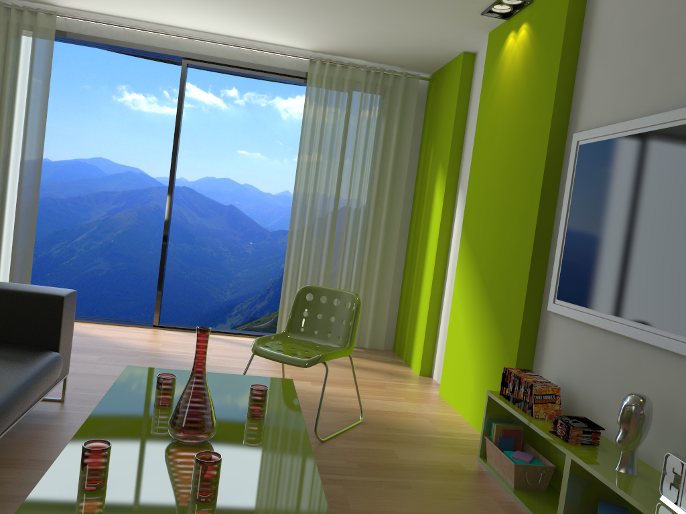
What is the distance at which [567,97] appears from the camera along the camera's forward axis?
319cm

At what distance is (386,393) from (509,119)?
80.2 inches

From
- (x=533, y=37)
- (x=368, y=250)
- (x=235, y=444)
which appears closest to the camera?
(x=235, y=444)

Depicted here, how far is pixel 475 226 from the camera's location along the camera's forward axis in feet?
13.3

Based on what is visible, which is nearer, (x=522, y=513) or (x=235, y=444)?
(x=235, y=444)

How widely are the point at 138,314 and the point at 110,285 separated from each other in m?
0.75

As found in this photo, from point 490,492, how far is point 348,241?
3.03m

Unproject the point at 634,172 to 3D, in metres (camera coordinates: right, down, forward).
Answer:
(1.26, -0.36, 2.56)

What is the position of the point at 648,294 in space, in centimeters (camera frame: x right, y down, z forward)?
(122, 15, 238)

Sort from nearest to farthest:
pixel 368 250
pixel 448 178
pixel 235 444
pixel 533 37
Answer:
pixel 235 444 → pixel 533 37 → pixel 448 178 → pixel 368 250

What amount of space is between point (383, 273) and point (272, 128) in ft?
22.0

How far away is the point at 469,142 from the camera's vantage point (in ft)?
15.3

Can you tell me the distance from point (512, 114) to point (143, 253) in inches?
352

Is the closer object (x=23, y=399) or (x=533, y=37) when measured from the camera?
(x=23, y=399)

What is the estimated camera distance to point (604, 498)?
2374 mm

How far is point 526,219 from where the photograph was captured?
333 cm

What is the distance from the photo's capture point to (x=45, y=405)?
3.16 metres

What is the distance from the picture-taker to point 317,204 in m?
5.40

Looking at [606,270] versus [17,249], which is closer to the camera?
[606,270]

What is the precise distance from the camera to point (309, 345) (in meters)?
3.57

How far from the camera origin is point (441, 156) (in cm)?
496

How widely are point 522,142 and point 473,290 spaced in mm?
1025

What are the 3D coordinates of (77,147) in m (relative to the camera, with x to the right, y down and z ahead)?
(-4.71, -1.94, 10.53)
